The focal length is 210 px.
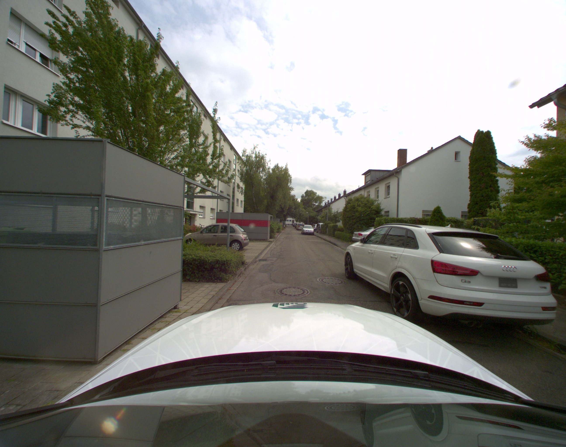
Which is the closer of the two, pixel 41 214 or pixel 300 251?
pixel 41 214

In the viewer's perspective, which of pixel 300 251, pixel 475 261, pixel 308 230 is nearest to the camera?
pixel 475 261

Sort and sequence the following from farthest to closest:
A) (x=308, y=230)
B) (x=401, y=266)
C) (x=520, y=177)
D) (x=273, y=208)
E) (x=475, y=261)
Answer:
(x=273, y=208)
(x=308, y=230)
(x=520, y=177)
(x=401, y=266)
(x=475, y=261)

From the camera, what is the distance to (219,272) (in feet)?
17.9

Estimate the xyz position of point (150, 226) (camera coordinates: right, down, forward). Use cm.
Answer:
(-185, 6, 286)

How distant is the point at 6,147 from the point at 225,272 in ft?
13.5

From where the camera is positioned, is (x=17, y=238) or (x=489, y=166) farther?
(x=489, y=166)

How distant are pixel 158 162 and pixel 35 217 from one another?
1353 millimetres

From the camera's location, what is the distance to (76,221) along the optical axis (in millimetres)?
2201

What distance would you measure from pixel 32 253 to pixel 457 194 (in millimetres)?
22552

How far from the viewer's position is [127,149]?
7.74ft

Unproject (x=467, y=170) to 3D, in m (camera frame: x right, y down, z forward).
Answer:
(14.76, -4.19, 17.30)

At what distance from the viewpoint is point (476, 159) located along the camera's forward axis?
15021 millimetres

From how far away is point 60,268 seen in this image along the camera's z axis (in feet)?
7.12

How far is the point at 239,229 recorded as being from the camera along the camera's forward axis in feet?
38.8

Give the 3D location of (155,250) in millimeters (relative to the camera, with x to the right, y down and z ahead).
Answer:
(-1858, 398, 2984)

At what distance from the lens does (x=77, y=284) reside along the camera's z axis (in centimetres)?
217

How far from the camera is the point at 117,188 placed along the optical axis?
2282 mm

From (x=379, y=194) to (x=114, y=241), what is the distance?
896 inches

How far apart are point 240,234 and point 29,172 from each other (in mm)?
9670

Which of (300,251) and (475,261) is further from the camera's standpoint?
(300,251)

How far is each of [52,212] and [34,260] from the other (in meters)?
0.52

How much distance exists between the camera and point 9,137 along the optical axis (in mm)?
2199
